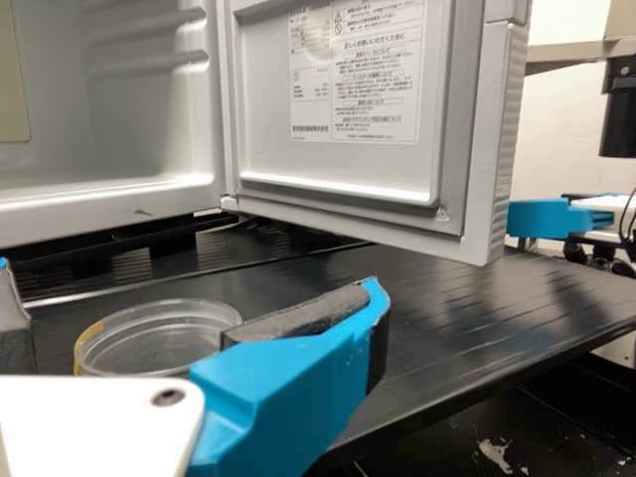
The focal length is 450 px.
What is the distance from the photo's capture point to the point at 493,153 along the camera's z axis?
0.285m

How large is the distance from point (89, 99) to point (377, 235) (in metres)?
0.504

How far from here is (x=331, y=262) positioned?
0.448 meters

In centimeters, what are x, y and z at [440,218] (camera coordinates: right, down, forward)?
(9.0, -1.2, 32.0)

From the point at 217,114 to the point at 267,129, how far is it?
8.9cm

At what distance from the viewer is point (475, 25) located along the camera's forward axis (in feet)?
0.917

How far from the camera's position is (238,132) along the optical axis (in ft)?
1.619

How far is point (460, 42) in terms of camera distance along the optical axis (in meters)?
0.288

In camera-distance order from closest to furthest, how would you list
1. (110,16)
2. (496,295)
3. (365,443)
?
(365,443), (496,295), (110,16)

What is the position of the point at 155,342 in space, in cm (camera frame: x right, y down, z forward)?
(-10.1, 6.8, 28.5)

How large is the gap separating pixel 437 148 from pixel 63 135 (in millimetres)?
556

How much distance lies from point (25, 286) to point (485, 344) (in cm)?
37.6

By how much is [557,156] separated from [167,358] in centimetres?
118.0

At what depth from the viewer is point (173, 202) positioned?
494mm

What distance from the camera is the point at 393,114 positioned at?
339 mm

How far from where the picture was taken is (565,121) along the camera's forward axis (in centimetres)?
114.1

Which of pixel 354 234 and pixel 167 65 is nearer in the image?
pixel 354 234

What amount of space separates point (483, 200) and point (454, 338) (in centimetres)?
9.2

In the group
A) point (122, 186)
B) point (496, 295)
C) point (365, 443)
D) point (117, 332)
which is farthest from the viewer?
point (122, 186)

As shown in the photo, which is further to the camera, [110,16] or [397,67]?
[110,16]

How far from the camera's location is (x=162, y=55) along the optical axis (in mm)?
549

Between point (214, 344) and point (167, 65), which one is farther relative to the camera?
point (167, 65)

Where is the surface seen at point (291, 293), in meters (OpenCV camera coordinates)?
(-0.019, 0.048, 0.369)
